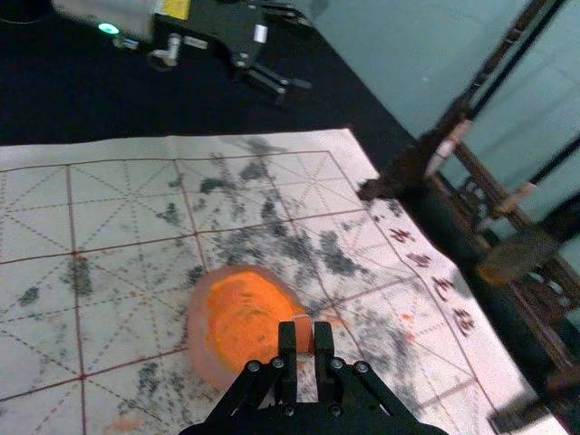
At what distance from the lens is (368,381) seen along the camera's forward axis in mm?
126

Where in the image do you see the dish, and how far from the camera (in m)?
(198, 336), 0.255 m

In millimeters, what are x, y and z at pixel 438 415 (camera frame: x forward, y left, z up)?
(276, -117, -154)

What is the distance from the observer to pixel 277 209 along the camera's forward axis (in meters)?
0.375

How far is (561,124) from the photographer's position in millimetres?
371

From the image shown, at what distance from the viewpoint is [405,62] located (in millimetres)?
540

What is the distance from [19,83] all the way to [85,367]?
332 millimetres

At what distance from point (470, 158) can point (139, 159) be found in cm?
32.9

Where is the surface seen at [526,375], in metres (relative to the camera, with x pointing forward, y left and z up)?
(0.320, -0.217, -0.143)

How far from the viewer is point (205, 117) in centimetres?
44.0

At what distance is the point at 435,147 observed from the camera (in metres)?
0.360

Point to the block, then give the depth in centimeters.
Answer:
(304, 334), 15.5 centimeters

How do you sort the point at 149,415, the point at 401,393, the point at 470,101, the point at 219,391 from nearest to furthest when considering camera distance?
the point at 149,415
the point at 219,391
the point at 401,393
the point at 470,101

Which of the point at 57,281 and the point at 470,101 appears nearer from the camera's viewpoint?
the point at 57,281

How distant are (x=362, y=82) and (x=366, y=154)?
8.06 inches

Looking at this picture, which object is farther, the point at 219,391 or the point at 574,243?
the point at 574,243

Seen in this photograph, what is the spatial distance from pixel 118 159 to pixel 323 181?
0.223 metres

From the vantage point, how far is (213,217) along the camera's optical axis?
34.6 centimetres

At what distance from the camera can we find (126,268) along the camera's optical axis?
11.37 inches
